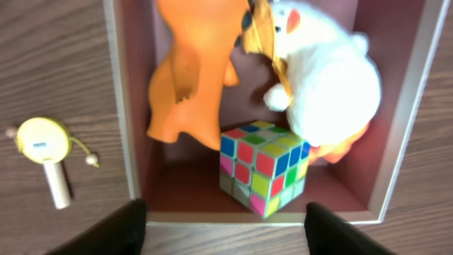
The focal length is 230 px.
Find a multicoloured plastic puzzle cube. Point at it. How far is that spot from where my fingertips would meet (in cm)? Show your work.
Where the fingertips would meet: at (225, 209), depth ≈ 9.5 cm
Multicoloured plastic puzzle cube: at (265, 152), depth ≈ 16.9 cm
Forward = object depth - fingertip depth = 16.9 - 9.5 = 7.4 cm
Right of the fingertips ≈ 2.9 cm
Down from the fingertips ≈ -1.6 cm
Distance = √(forward² + right² + down²) = √(7.4² + 2.9² + (-1.6)²) = 8.1 cm
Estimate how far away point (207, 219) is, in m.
0.178
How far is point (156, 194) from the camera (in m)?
0.204
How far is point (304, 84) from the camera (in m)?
0.165
